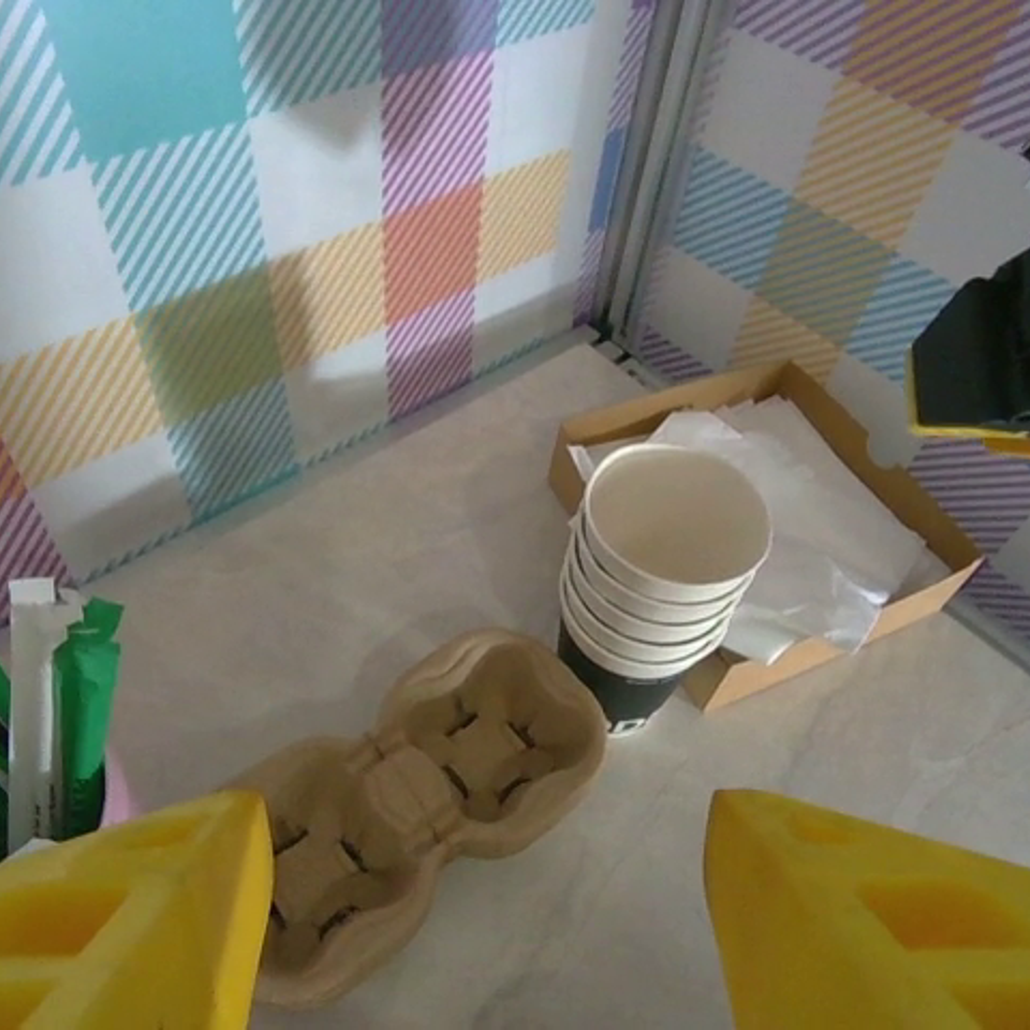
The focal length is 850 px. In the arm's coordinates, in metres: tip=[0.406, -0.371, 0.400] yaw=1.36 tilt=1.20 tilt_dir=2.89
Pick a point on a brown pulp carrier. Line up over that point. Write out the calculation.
Brown pulp carrier: pixel (430, 797)
Where the gripper would land: below the picture
Gap right in the picture ≈ 0.003 m
Gap up in the picture ≈ 0.138 m
Picture right, in the arm's axes = (cos(yaw), sin(yaw)) = (cos(1.36), sin(1.36)) = (0.209, 0.978)
Picture up, in the arm's axes = (-sin(yaw), cos(yaw)) = (-0.978, 0.209)
Move = gap right × picture right + gap up × picture up = 0.003 × (0.209, 0.978) + 0.138 × (-0.978, 0.209) = (-0.134, 0.032) m
Target = tip + move = (0.406, -0.371) + (-0.134, 0.032) = (0.272, -0.339) m
Length of the move = √((-0.134)² + 0.032²) = 0.138 m
Lined up to begin with (within 0.02 m)? 0.138 ≥ 0.02, so no
